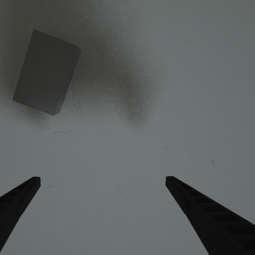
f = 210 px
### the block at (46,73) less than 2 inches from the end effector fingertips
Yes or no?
no

